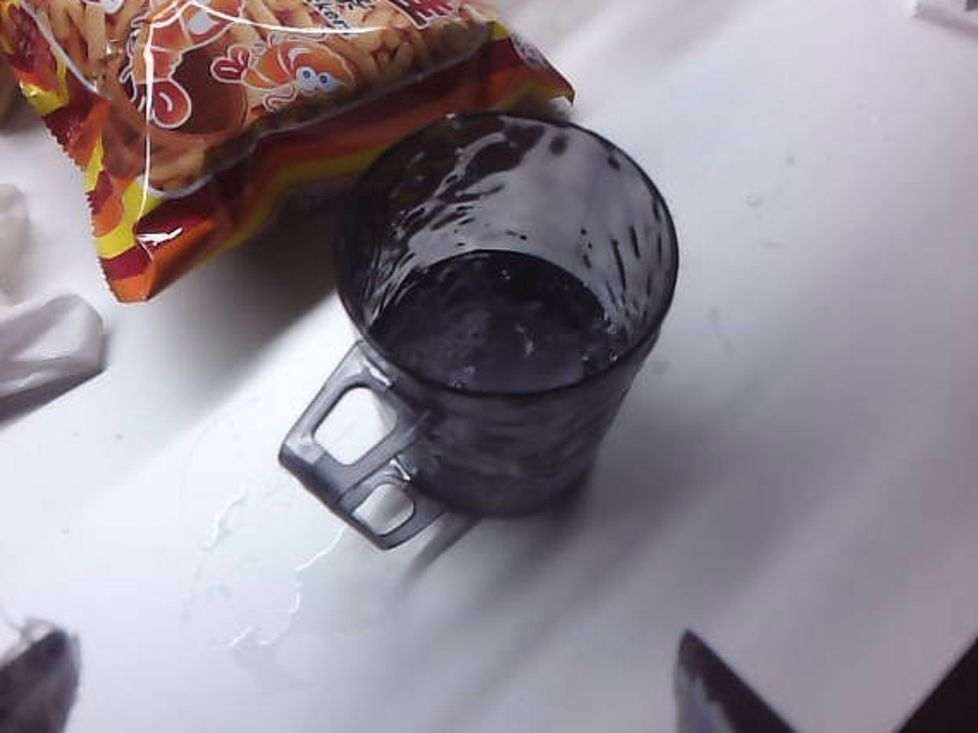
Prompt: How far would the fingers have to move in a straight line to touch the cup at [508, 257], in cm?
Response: ~15.8 centimetres

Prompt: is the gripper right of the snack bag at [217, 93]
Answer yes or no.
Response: yes

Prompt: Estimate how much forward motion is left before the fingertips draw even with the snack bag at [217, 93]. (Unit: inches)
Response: ~7.0 inches

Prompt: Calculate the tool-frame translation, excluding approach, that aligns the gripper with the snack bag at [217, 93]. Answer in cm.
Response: 6.0 centimetres to the left, 3.2 centimetres up

